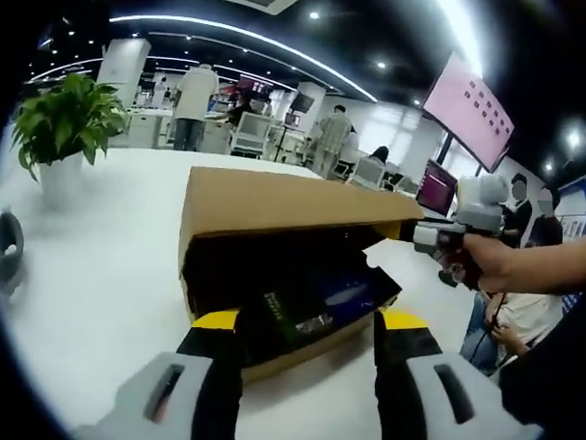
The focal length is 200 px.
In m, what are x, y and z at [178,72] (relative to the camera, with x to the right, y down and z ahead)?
(-3.519, -4.395, 4.183)

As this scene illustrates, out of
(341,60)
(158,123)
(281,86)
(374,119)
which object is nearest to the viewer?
(158,123)

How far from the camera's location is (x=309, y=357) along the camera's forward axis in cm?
21.5

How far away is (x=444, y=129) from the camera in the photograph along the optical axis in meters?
0.64

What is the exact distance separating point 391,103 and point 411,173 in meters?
2.04

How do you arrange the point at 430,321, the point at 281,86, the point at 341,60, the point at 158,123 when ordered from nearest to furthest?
the point at 430,321, the point at 158,123, the point at 341,60, the point at 281,86

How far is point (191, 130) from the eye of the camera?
2.27 meters

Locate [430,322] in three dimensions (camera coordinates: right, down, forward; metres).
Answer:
(0.308, 0.234, 0.340)

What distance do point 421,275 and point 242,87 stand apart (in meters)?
3.41

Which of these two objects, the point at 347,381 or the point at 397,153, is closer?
the point at 347,381

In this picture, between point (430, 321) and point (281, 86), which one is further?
point (281, 86)

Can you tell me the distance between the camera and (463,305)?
16.69 inches

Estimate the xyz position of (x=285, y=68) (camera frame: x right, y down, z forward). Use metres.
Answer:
(-0.294, -4.531, 4.894)

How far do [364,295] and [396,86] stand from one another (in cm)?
515.1

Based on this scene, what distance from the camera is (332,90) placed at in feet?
18.37

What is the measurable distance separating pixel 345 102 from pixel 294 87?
1.91 meters

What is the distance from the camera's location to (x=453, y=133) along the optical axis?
2.070 feet

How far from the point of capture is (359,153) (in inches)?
150.44

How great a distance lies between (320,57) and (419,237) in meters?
5.00

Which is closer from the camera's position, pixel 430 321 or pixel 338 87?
pixel 430 321

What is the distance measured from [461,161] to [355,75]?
10.534ft

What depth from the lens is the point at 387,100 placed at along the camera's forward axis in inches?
173.97

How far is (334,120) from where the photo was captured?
3.23 m
